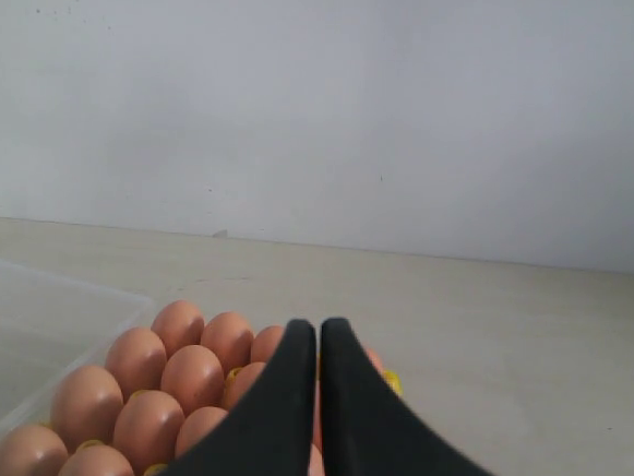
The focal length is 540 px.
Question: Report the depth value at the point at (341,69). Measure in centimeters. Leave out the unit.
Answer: 63.2

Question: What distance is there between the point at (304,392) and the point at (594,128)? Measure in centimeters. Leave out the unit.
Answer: 63.8

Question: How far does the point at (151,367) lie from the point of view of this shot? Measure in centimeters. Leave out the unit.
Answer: 38.8

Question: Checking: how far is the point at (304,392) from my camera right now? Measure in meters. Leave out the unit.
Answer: 0.087

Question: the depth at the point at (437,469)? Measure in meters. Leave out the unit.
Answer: 0.065

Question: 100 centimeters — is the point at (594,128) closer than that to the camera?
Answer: yes

